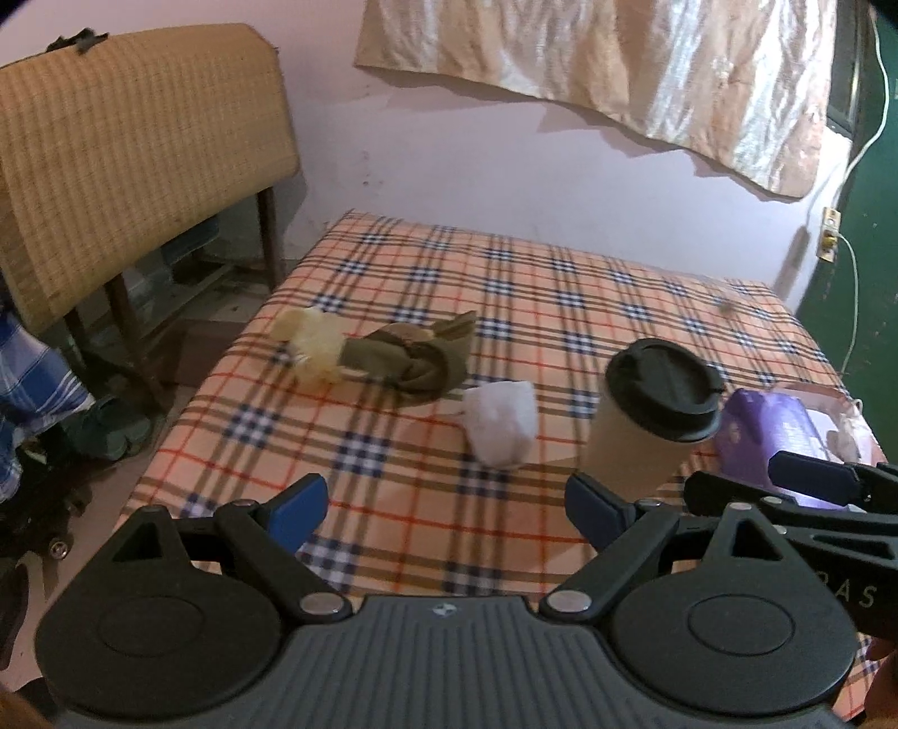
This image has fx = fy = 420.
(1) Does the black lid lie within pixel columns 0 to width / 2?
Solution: No.
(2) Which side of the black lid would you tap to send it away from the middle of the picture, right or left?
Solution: Left.
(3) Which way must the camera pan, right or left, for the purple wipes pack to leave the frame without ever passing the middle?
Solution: Left.
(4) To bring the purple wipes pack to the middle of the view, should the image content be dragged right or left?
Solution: Left.
